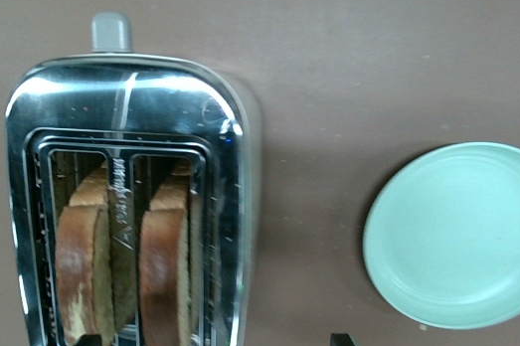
To reach the plate @ [460, 237], which is stationary, would the toaster move closer to the camera or farther from the camera?

farther

Which direction should the gripper move sideways to give the plate @ [460, 237] a wide berth?

left

On the image's horizontal axis, does the toaster fall left or right of the plate @ [460, 237]?

left

